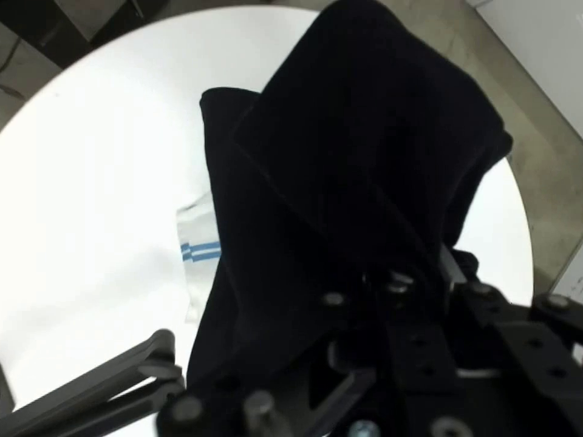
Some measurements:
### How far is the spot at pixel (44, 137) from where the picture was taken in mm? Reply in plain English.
The camera is 576 millimeters from the spot at pixel (44, 137).

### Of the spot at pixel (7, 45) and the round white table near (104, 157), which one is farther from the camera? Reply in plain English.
The spot at pixel (7, 45) is deeper.

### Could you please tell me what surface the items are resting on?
They are resting on a round white tabletop.

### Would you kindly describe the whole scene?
A large piece of black fabric is seen from above over a round white table, with a white cloth-like item with blue stripes partly hidden beneath it. Dark mechanical gripper parts fill the bottom of the view. A grey-brown floor is visible beyond the table's edge.

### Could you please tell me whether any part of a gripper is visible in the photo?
Yes, dark gripper parts are visible along the bottom of the photo.

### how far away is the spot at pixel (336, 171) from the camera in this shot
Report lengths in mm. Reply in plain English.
I'd estimate 151 millimeters.

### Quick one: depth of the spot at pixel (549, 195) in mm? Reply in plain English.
About 1536 millimeters from the camera.

